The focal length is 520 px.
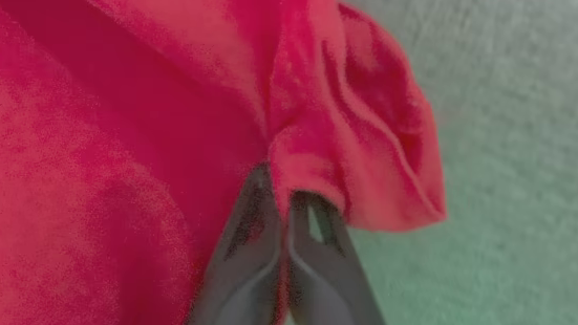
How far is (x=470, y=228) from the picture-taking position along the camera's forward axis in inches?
4.26

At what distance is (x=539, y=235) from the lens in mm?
108

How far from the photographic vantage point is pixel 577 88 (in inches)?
4.11

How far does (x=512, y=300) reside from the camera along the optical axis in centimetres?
11.0

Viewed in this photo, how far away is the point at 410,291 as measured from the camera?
0.110m

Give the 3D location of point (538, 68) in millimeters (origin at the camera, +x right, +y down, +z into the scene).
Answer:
(50, -19, 104)

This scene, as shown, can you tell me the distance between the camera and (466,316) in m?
0.110

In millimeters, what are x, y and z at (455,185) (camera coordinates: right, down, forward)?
(33, 4, 107)

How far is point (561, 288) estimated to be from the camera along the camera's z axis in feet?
0.359

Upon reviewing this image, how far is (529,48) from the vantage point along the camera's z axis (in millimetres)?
104

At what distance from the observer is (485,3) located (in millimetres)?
103
